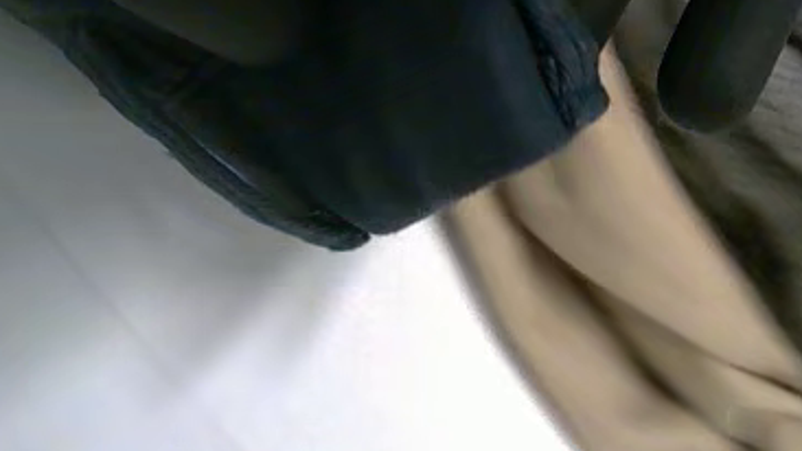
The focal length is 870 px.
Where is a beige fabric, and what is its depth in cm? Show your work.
Position in the image: (616, 298)
Edges: (574, 441), (769, 319)
Apparent size = sqrt((769 - 574)^2 + (441 - 319)^2) = 230 px
True size ≈ 6.8 cm
Depth = focal length * true size / apparent size = 870 * 6.8 / 230 = 25.7 cm
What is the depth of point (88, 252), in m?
0.17
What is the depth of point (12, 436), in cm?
14.0
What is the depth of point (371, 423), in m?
0.20
